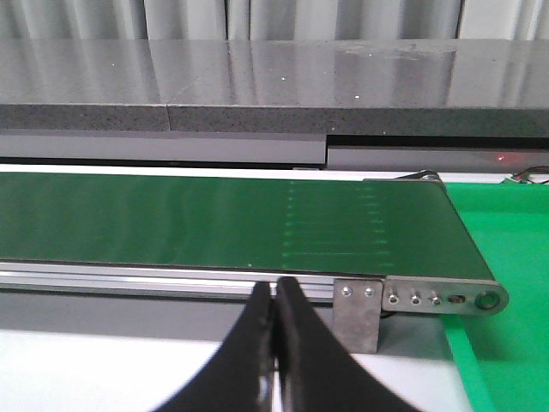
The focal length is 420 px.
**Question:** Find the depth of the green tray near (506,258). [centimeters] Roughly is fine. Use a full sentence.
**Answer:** The green tray near (506,258) lies at roughly 41 centimeters from the camera.

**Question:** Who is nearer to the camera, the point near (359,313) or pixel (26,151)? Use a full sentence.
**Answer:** When the point near (359,313) and pixel (26,151) are compared by distance to the camera, the closer is the point near (359,313).

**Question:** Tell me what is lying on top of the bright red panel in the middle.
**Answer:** The panel in the middle is dark green, not bright red, and nothing is lying on it.

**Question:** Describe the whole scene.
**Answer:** A flat dark green panel with a silver metal edge stretches across the middle of the view, with a bright green surface to its right. Behind it is a grey, stone-like slab, and a dark gripper shape reaches up from the bottom edge.

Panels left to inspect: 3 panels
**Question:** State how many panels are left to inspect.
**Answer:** 3 panels

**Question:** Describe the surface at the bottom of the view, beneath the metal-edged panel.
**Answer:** It is a plain, pale white or light grey surface.

